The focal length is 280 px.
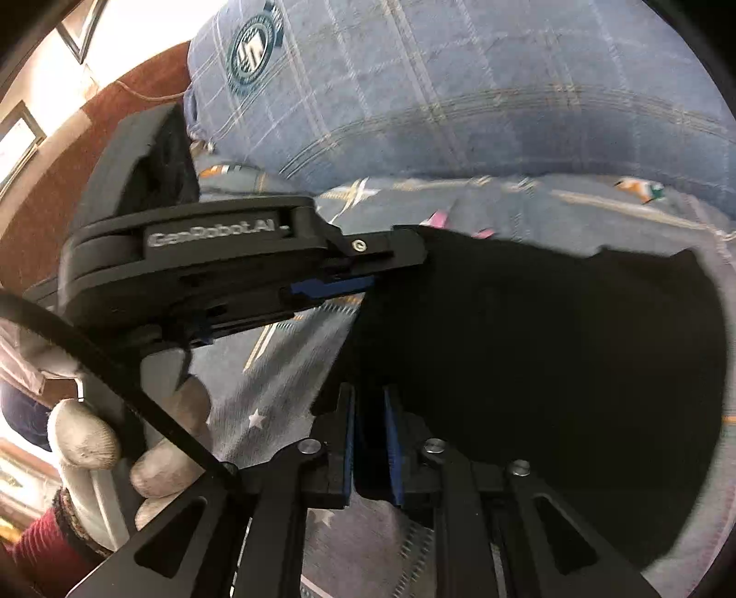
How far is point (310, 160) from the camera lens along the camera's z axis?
0.38 m

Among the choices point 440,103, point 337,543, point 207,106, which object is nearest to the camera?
point 337,543

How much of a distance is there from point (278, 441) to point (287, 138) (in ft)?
1.33

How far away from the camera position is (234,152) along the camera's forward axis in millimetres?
423

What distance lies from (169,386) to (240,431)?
0.12 m

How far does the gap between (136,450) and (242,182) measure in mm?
445

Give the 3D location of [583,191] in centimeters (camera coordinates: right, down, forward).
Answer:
(21.9, -12.6, 19.7)

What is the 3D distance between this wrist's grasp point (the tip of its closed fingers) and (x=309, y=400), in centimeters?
7.4

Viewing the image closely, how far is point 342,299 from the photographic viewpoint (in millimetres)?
210

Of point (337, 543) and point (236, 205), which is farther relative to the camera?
point (337, 543)

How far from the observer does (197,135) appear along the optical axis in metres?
0.45

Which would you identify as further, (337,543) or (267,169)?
(267,169)

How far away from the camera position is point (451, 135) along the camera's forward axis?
0.27 meters

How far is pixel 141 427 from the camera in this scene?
0.240ft

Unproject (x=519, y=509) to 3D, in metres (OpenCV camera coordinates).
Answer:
(0.041, 0.050, 0.053)

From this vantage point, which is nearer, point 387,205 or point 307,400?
point 307,400

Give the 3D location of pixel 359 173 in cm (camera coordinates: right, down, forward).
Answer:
(-0.5, -20.3, 36.1)

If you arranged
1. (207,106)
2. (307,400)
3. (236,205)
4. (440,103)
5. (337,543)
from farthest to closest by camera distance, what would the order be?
(207,106), (440,103), (307,400), (337,543), (236,205)

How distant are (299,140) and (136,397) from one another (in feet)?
1.37

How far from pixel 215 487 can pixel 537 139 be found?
366 millimetres

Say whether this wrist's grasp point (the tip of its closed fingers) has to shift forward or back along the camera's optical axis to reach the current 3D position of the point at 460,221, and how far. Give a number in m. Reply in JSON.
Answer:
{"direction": "forward", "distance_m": 0.105}

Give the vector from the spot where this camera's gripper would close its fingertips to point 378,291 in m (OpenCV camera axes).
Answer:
(0.007, -0.050, 0.019)

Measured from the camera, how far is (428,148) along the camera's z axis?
29.1cm

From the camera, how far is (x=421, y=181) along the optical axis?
31.7 cm

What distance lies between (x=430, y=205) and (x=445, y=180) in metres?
0.07

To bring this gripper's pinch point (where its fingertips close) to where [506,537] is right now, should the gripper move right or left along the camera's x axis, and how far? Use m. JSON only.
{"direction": "right", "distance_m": 0.035}

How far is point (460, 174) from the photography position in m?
0.30
